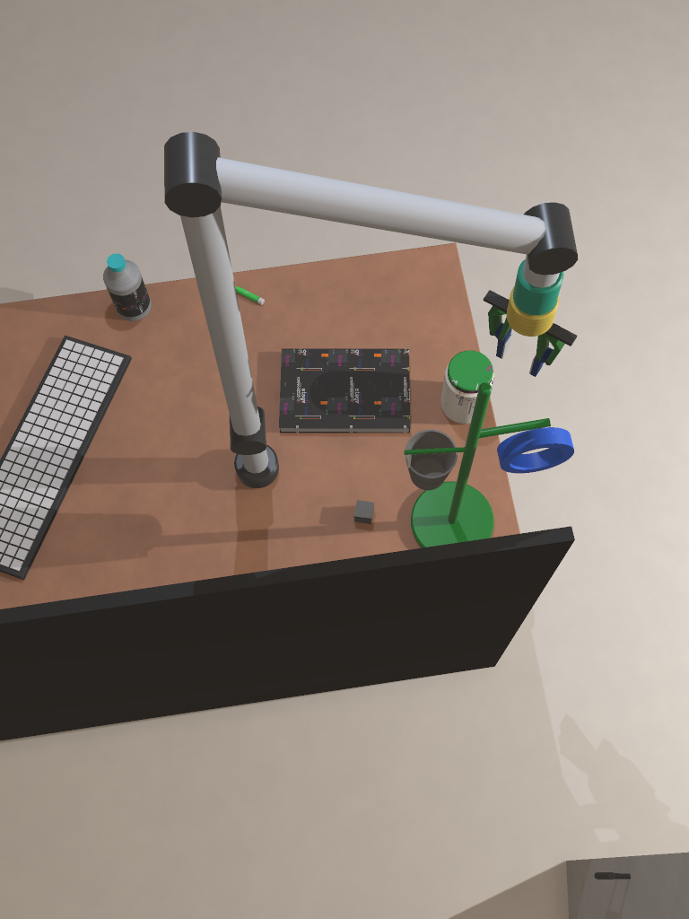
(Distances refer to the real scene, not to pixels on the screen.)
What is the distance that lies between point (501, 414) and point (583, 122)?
91.5cm

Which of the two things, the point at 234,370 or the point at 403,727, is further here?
the point at 403,727

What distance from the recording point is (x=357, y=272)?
1.89 metres

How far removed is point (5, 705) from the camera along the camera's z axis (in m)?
1.86

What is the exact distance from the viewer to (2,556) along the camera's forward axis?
168.2 centimetres

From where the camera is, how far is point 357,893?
206.4 cm

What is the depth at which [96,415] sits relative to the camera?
5.826ft

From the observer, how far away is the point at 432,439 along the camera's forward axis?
1.49 metres

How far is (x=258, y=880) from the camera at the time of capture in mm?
2076

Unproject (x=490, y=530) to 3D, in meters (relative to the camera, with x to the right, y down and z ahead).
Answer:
(0.241, 0.118, 1.685)

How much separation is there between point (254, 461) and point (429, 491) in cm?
29.8

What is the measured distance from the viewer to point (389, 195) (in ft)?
3.53

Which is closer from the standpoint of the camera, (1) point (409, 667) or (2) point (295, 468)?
(2) point (295, 468)

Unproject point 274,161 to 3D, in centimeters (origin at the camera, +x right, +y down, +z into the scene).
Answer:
(-19.0, -80.5, 275.3)

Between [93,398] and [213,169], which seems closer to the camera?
[213,169]

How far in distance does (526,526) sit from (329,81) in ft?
4.56

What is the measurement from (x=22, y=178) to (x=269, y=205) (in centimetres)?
194.9
